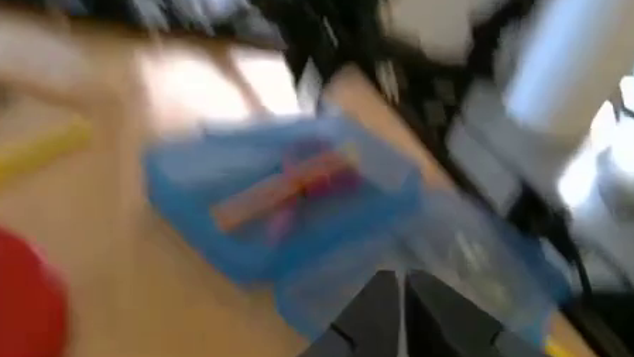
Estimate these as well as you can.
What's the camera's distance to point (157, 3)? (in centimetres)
Around 63.5 cm
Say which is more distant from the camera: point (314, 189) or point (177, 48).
Point (177, 48)
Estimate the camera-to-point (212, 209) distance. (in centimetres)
Around 32.5 cm
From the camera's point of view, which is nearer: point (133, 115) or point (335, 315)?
Point (335, 315)
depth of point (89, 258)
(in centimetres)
Around 28.9 cm
